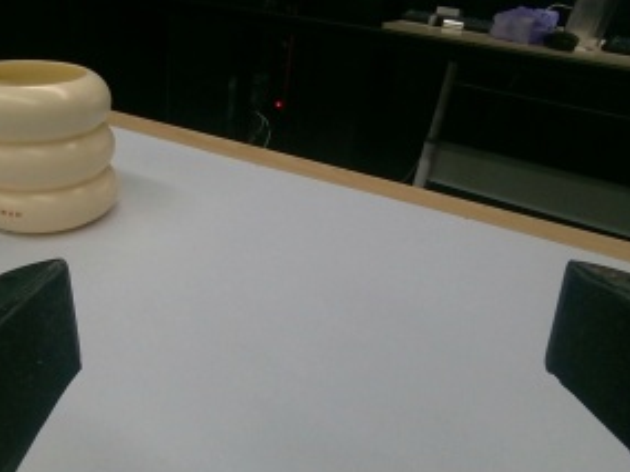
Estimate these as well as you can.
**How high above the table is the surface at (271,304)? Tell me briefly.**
Measured up from the table, the surface at (271,304) is at 0.0 cm.

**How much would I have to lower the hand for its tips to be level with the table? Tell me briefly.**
The fingertips are 10.7 cm off the table.

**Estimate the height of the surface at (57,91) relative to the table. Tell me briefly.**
Measured up from the table, the surface at (57,91) is at 9.4 cm.

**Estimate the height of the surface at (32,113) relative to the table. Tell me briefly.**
Measured up from the table, the surface at (32,113) is at 8.5 cm.

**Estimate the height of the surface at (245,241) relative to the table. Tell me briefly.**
Relative to the table, the height of the surface at (245,241) is 0.0 cm.

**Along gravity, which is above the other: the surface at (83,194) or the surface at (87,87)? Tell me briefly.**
The one that's higher is the surface at (87,87).

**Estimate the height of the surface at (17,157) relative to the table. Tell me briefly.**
Relative to the table, the height of the surface at (17,157) is 5.8 cm.

